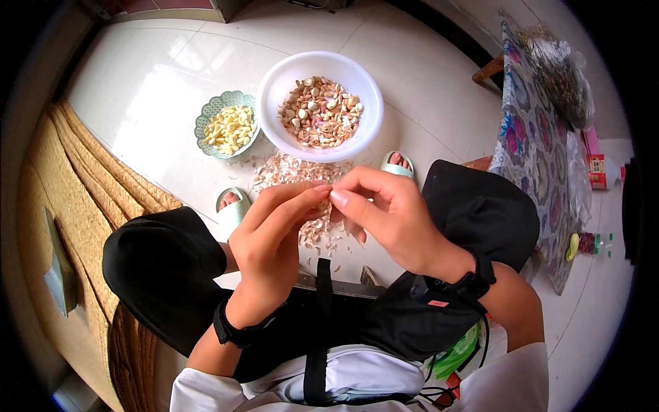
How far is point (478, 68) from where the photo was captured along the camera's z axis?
0.59 metres

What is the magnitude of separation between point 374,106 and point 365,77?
0.09 meters

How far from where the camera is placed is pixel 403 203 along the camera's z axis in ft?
0.46

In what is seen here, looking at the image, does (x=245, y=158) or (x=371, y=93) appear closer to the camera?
(x=371, y=93)

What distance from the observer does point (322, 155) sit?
0.55 meters

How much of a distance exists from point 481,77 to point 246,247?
3.409ft

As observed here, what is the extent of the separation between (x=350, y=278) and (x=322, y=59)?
668mm

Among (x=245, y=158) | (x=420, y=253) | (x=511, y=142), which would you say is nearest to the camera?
(x=420, y=253)

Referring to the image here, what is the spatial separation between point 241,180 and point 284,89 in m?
0.30

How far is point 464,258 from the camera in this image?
5.75 inches

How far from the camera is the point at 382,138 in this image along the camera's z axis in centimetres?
60.9

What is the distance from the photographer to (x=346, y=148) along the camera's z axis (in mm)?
549

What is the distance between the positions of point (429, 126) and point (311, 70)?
1.418ft

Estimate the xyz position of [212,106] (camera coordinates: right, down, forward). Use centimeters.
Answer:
(-32.2, -32.2, 52.7)

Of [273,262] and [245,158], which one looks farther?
[245,158]

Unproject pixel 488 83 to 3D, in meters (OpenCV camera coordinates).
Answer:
(0.794, -0.595, 0.589)

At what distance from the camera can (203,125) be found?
53.5 cm

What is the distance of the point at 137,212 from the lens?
1.541 ft

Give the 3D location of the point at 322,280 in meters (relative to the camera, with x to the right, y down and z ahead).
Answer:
(0.010, 0.146, 0.431)

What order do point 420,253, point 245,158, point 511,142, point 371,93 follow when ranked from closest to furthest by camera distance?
point 420,253
point 511,142
point 371,93
point 245,158

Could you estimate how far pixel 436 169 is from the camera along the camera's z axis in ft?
1.21

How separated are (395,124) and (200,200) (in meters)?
0.66

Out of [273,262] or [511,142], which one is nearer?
[273,262]
